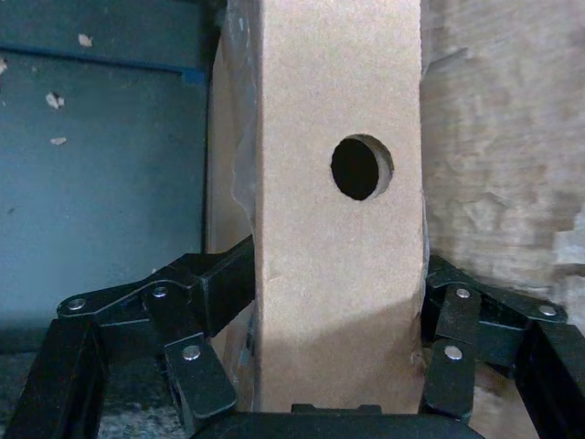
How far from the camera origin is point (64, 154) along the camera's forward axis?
0.885 feet

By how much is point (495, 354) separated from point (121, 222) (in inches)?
9.84

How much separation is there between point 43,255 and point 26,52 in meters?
0.13

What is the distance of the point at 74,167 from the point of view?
272 millimetres

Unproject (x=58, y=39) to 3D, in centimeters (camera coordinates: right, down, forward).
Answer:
(-14.6, -11.3, 24.9)

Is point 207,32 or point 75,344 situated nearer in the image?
point 75,344

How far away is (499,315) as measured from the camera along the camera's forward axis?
0.354 ft

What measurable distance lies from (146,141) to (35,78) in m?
0.08

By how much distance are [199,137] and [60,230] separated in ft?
0.38

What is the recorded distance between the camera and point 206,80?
290 millimetres

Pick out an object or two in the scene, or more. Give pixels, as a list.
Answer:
- small brown cardboard box (332, 210)

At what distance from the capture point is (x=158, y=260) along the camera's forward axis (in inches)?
11.39

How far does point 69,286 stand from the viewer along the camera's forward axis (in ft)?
0.89

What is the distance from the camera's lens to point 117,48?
261 mm

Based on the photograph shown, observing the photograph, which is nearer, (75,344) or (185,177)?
(75,344)

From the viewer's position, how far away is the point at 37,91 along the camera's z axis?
26.4 centimetres

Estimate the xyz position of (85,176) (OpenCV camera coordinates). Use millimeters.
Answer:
(-143, -30, 274)
